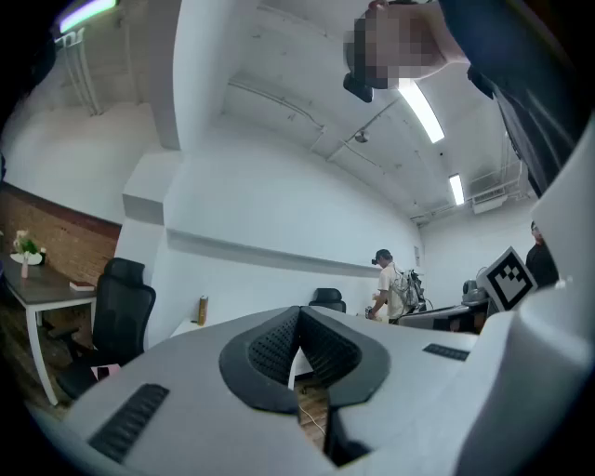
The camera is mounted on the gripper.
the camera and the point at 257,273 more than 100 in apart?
No.
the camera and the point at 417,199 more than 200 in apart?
No.
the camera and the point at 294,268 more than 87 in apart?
No.
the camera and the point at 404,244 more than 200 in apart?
No.
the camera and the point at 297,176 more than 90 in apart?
No.
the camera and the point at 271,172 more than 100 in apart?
No.
